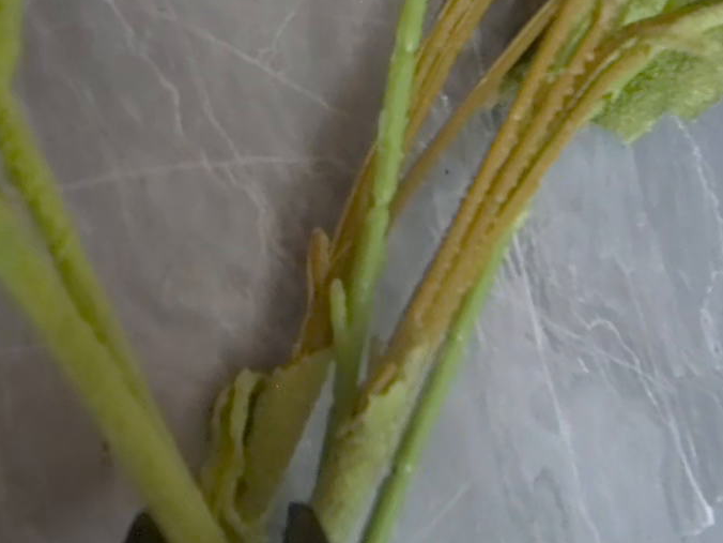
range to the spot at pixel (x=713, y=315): 19.3 cm
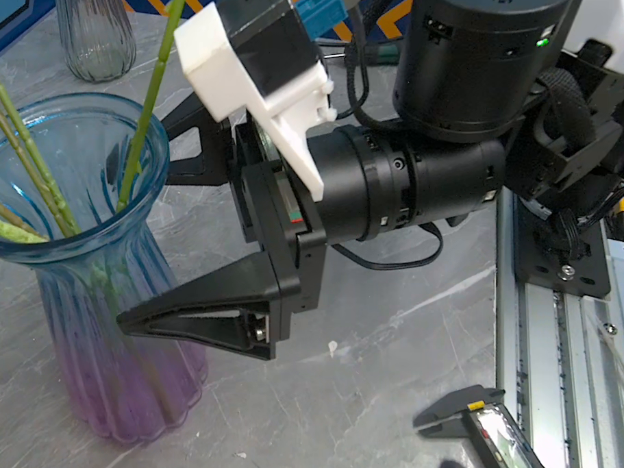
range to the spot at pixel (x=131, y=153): 20.7 cm
